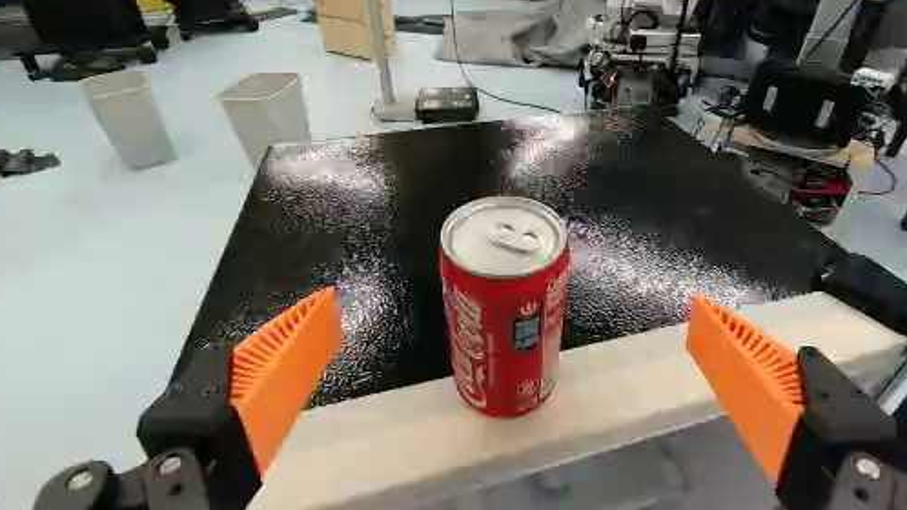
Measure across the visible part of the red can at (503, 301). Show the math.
Physical size ≈ 11.3 cm
Edge pixels: (503, 197), (503, 416)
Apparent size = 416 - 197 = 219 px
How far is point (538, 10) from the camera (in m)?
4.22
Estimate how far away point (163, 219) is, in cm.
168.3
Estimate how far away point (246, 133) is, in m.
1.83
